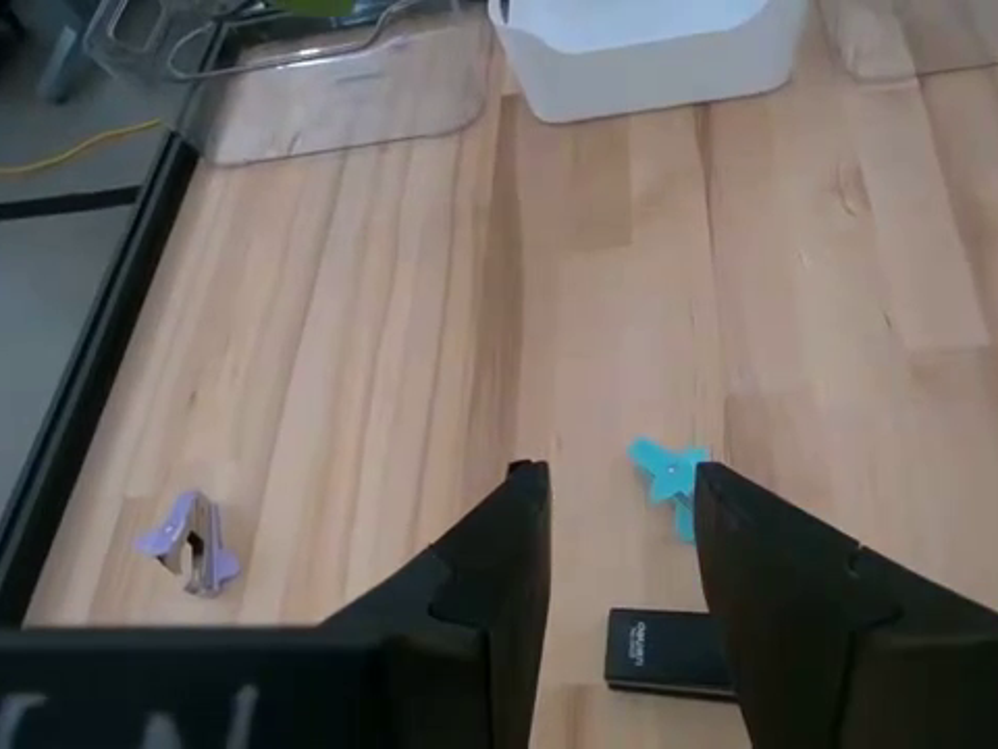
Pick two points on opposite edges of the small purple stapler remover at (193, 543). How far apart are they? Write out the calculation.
Physical size ≈ 4.6 cm
Opposite edges: (167, 518), (230, 578)
Size in the image = √((230 − 167)² + (578 − 518)²) = 87 px
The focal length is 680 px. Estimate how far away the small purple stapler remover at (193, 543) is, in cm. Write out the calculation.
Distance from the camera = focal length × physical size / size in the image = 680 × 4.6 / 87 = 36.0 cm
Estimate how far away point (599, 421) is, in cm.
35.7
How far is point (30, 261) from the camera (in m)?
1.862
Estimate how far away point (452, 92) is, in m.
0.481
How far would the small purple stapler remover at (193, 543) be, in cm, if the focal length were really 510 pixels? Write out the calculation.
Distance from the camera = focal length × physical size / size in the image = 510 × 4.6 / 87 = 27.0 cm
